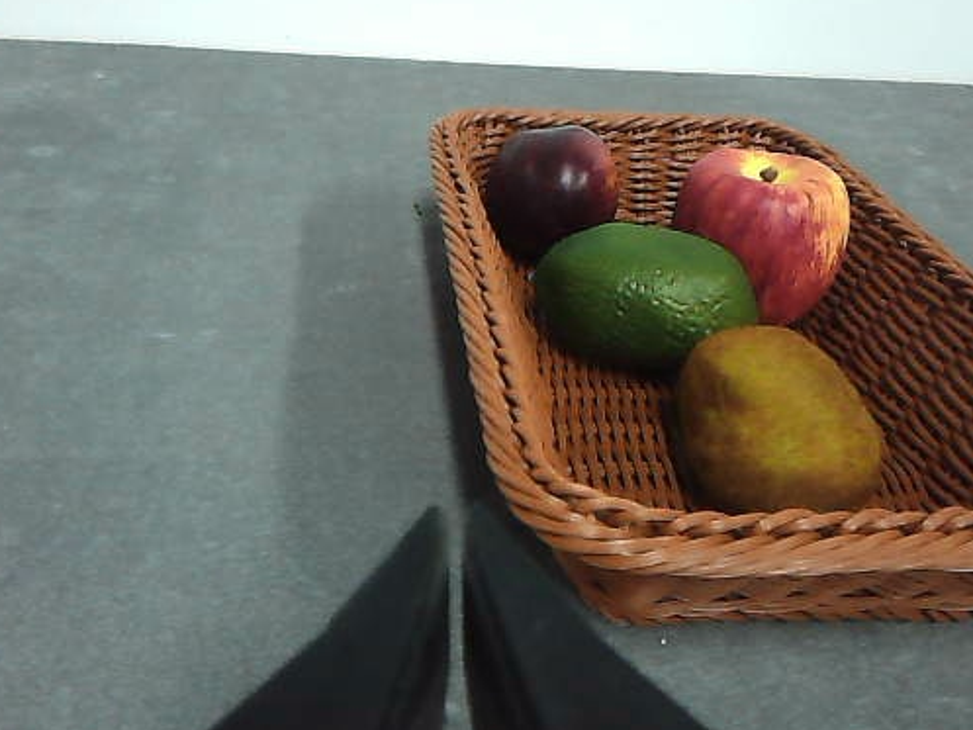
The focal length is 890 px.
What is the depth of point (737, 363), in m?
0.285
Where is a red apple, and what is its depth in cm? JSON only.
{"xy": [776, 208], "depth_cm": 34.8}
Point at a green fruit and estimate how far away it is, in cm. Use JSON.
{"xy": [627, 296], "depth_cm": 32.6}
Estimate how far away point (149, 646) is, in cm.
24.3
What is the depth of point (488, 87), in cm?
67.8
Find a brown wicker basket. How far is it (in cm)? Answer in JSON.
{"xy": [962, 380], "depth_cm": 30.9}
